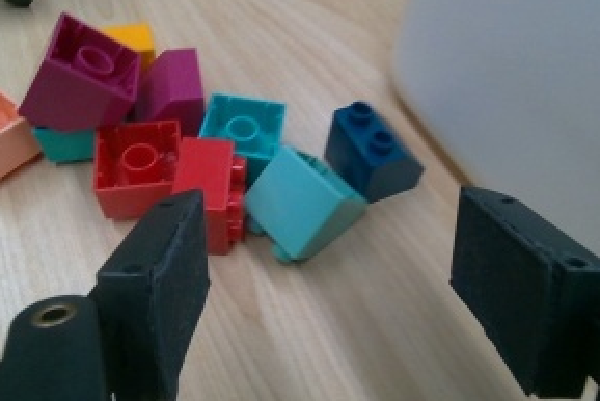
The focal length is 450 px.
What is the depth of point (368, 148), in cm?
17.4
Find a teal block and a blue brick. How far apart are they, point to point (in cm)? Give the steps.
Teal block: at (306, 204), depth ≈ 16.0 cm
Blue brick: at (370, 158), depth ≈ 17.1 cm
Gap in the image plane ≈ 3.0 cm
Depth gap = 17.1 - 16.0 = 1.1 cm
Distance = √(gap in the image plane² + depth gap²) = √(3.0² + 1.1²) = 3.2 cm
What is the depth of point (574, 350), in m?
0.072
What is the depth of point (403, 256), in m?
0.180
